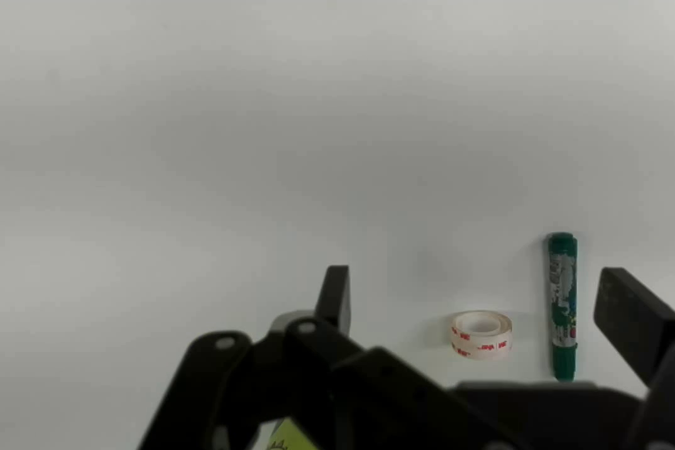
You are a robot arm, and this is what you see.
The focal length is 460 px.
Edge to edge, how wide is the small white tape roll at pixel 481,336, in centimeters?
around 4.3 cm
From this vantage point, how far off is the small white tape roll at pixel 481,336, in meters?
around 0.319 m
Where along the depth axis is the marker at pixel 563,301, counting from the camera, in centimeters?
around 33.5 cm
